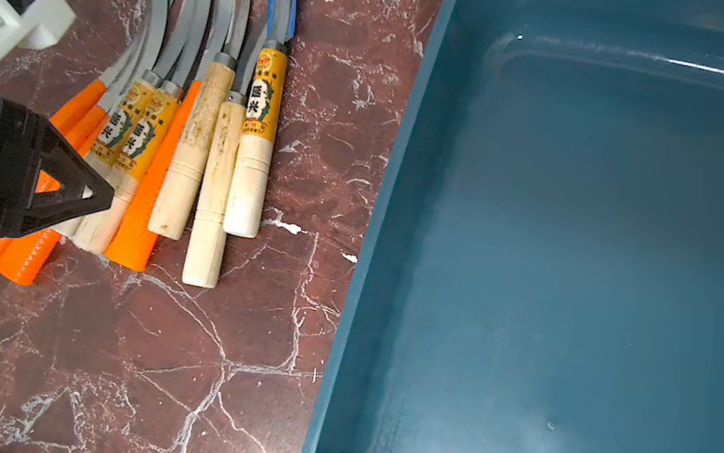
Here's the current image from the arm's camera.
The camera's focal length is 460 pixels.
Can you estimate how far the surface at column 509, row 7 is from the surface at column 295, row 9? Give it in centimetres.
around 15.8 centimetres

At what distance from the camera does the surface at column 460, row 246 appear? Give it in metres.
around 0.300 metres

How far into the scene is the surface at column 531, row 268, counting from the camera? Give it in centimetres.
around 28.6 centimetres

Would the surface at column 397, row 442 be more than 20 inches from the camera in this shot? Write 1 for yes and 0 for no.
0

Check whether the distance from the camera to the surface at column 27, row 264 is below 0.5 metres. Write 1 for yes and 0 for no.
1

